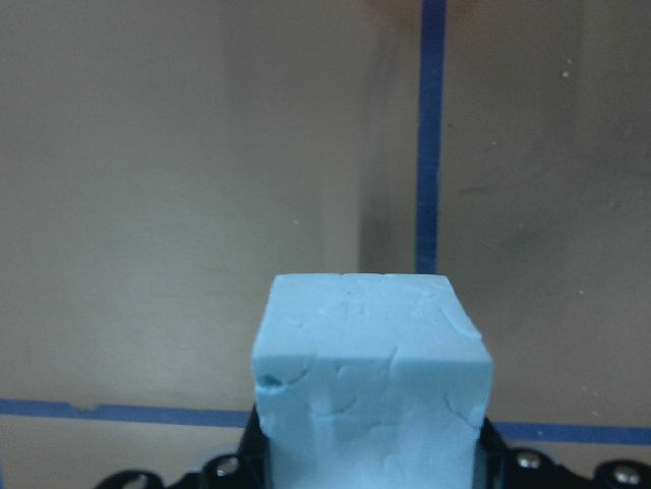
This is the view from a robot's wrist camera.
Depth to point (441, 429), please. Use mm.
126 millimetres
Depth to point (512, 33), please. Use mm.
198 millimetres
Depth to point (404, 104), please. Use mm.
208 millimetres
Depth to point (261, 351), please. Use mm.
122 millimetres
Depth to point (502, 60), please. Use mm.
201 millimetres
